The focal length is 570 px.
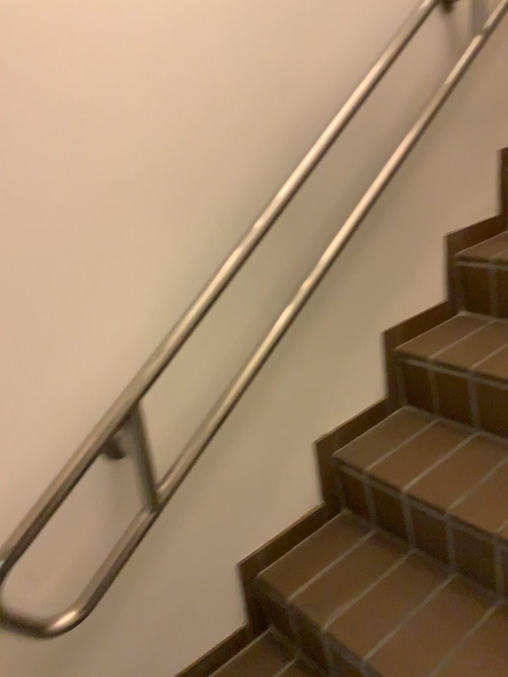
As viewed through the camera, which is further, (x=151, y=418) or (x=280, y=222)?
(x=280, y=222)

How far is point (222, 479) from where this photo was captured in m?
1.20

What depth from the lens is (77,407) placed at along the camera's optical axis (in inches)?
37.8

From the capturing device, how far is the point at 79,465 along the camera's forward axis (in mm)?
869

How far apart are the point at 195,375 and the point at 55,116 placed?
0.52m

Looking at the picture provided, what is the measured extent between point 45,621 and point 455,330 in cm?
118

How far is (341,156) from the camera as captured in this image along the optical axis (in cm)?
127

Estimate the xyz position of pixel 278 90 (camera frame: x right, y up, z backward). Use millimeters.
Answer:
(49, 468, -1100)

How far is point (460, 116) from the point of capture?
1545 mm

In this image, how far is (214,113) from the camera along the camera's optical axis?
1.02 metres

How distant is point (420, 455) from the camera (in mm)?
1349

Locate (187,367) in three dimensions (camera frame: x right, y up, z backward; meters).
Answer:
(-0.12, -0.07, -1.09)

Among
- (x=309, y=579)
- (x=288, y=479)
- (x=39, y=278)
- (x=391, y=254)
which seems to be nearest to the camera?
(x=39, y=278)

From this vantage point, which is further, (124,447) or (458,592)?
(458,592)

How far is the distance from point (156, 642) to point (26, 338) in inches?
28.2

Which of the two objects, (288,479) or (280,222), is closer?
(280,222)

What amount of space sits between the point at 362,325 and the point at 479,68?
787mm

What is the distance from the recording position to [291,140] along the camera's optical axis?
115cm

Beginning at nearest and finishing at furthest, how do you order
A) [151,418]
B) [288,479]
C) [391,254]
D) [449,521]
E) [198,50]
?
1. [198,50]
2. [151,418]
3. [449,521]
4. [288,479]
5. [391,254]

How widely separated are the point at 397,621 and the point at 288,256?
772 millimetres

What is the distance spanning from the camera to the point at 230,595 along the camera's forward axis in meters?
1.30

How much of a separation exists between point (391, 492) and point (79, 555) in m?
0.66

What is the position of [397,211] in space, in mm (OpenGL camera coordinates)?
(366, 304, -1441)
